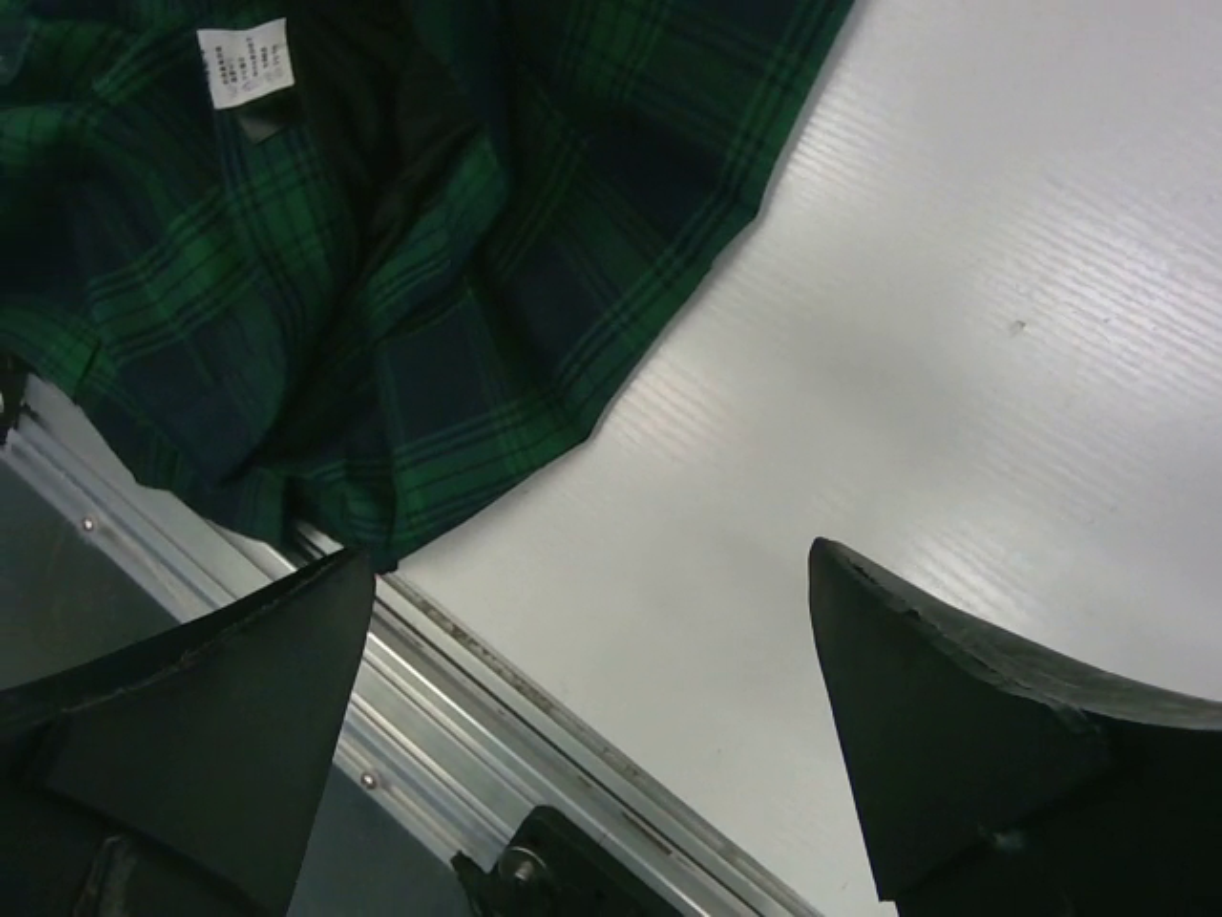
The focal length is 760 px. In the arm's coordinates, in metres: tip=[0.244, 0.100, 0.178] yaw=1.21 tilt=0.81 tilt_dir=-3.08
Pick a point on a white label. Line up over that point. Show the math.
White label: at (249, 62)
Where the gripper would land: (760, 458)
Gap right in the picture ≈ -0.178 m
Gap up in the picture ≈ 0.148 m
Picture right, in the arm's axes = (cos(yaw), sin(yaw)) = (cos(1.21), sin(1.21)) = (0.353, 0.936)
Picture up, in the arm's axes = (-sin(yaw), cos(yaw)) = (-0.936, 0.353)
Move = gap right × picture right + gap up × picture up = -0.178 × (0.353, 0.936) + 0.148 × (-0.936, 0.353) = (-0.201, -0.114) m
Target = tip + move = (0.244, 0.100) + (-0.201, -0.114) = (0.043, -0.014) m
Length of the move = √((-0.201)² + (-0.114)²) = 0.231 m
Lined up to begin with (within 0.02 m)? 0.231 ≥ 0.02, so no
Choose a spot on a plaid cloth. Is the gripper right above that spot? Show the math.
Plaid cloth: at (180, 256)
Where the gripper would land: (760, 458)
Gap right in the picture ≈ -0.233 m
Gap up in the picture ≈ 0.082 m
Picture right, in the arm's axes = (cos(yaw), sin(yaw)) = (cos(1.21), sin(1.21)) = (0.353, 0.936)
Picture up, in the arm's axes = (-sin(yaw), cos(yaw)) = (-0.936, 0.353)
Move = gap right × picture right + gap up × picture up = -0.233 × (0.353, 0.936) + 0.082 × (-0.936, 0.353) = (-0.159, -0.189) m
Target = tip + move = (0.244, 0.100) + (-0.159, -0.189) = (0.085, -0.089) m
Length of the move = √((-0.159)² + (-0.189)²) = 0.247 m
Lined up (within 0.02 m)? 0.247 ≥ 0.02, so no
